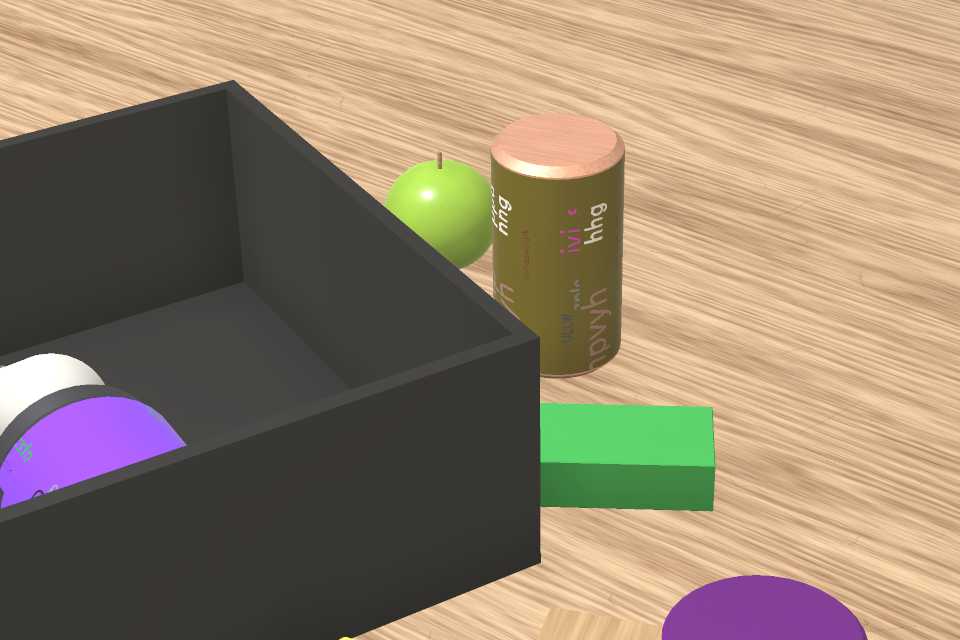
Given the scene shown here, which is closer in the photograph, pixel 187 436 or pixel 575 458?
pixel 575 458

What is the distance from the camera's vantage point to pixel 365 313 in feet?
3.24

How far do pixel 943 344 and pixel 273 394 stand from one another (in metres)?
0.35

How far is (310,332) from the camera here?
3.472ft

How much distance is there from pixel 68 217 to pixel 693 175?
0.39 meters

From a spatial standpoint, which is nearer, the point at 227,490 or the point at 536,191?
the point at 227,490

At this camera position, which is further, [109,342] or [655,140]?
[655,140]

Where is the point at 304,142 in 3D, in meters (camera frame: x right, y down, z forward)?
(-0.087, -0.088, 1.008)

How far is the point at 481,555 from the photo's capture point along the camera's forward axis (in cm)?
89.3

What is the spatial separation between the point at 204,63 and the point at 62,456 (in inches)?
22.82

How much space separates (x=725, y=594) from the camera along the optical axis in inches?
28.48

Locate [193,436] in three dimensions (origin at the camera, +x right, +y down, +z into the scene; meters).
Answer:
(-0.140, 0.057, 0.999)

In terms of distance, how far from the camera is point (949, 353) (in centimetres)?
105.5

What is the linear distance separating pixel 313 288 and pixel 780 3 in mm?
545

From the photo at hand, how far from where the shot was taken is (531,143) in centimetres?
99.8

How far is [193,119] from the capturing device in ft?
3.48

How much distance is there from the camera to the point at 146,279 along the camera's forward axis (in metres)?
1.09
